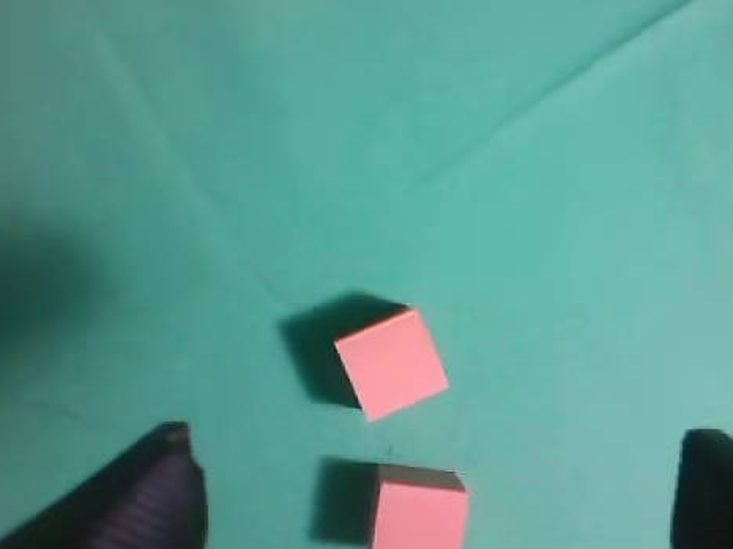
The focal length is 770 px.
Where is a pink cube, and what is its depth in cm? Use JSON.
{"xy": [420, 521], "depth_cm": 26.7}
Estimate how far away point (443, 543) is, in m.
0.27
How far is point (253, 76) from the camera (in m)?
0.29
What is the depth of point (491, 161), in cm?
30.2
